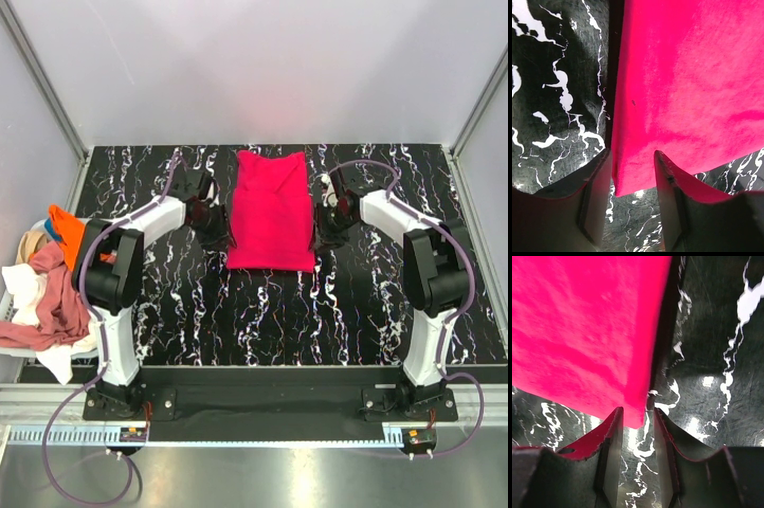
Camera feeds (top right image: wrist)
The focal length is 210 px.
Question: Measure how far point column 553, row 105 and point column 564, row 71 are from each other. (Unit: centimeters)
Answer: ~2.4 centimeters

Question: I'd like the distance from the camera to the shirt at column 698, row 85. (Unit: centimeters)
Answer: Roughly 16.2 centimeters.

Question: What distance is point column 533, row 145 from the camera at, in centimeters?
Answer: Roughly 14.3 centimeters.

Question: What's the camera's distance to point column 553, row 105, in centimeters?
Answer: Close to 13.5 centimeters.

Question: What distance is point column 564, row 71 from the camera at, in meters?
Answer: 0.128 meters, roughly.

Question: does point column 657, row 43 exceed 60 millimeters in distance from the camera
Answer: yes

